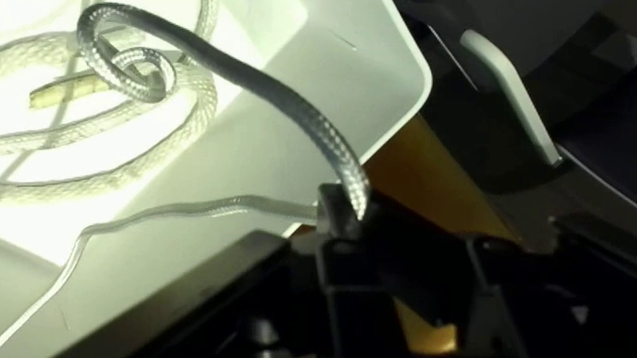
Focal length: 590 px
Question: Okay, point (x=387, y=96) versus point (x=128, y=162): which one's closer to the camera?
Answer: point (x=387, y=96)

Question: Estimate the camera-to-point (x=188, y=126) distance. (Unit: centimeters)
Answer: 52.4

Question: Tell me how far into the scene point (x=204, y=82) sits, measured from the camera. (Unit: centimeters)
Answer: 49.8

